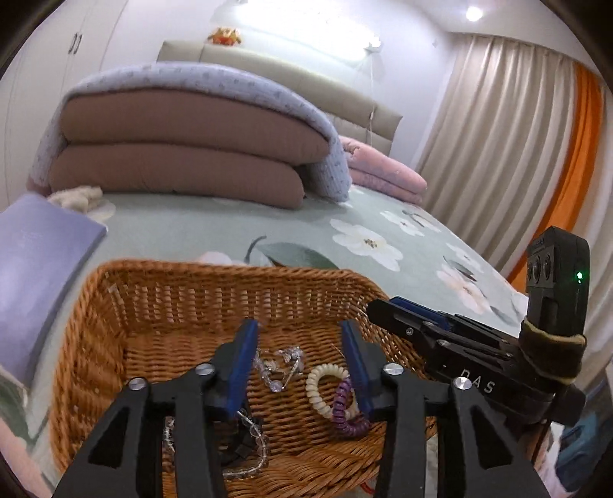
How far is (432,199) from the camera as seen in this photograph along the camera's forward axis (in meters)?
1.863

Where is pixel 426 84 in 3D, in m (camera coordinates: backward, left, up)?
(-1.564, -1.216, 1.731)

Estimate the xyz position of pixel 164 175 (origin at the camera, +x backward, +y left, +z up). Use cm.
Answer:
(-38.3, 26.8, 16.9)

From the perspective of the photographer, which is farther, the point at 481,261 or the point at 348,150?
the point at 348,150

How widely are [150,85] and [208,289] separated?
0.418m

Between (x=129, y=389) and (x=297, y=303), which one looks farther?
(x=297, y=303)

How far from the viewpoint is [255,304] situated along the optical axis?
21.7 cm

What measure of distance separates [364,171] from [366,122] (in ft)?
2.381

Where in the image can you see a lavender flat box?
(35, 276)

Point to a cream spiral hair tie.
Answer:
(320, 387)

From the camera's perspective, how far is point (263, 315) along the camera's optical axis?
0.224 meters

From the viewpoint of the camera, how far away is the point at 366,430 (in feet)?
0.509

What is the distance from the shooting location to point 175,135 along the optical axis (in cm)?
36.1

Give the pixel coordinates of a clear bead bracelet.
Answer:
[253,448]

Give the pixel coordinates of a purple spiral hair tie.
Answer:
(345, 414)

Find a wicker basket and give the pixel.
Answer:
(215, 284)

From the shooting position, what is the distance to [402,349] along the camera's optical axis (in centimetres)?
20.4

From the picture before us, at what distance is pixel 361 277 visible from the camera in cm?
26.1

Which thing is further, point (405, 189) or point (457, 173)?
point (457, 173)

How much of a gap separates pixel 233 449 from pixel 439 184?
226.1cm

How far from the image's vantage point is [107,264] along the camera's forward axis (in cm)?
14.7

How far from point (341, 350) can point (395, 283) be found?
239mm
